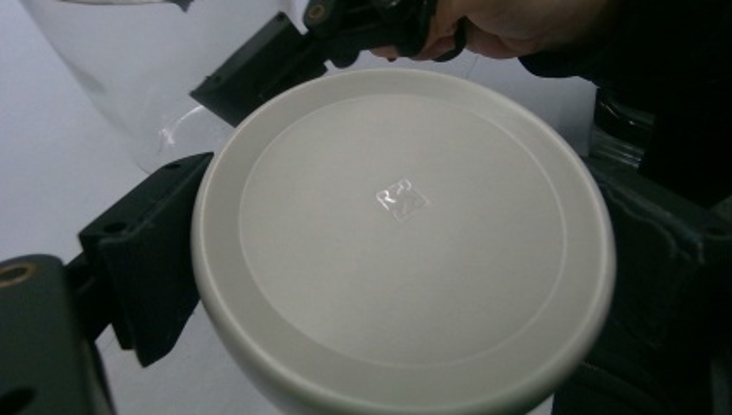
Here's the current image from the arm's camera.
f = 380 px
- Checking: how far is the point at (232,260) from my camera right now, in millimetres? Return JSON.
- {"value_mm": 69}
- What is the Euclidean distance between the point at (225,267) and the lid at pixel (401,237), in millimetres? Return JSON.
- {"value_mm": 34}
- How far from the camera would you say the point at (225,267) is, in millimetres? Return JSON.
- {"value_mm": 68}
- What's the z-distance of the lid at pixel (401,237) from the camera, in millimetres? Return JSON.
- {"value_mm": 74}
- I want to know how far the point at (237,386) is from the camera. In millimetres, please. Return JSON.
- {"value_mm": 169}
- How far away does the point at (301,246) sit from the point where this was shot, in millimetres? Return JSON.
- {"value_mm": 72}
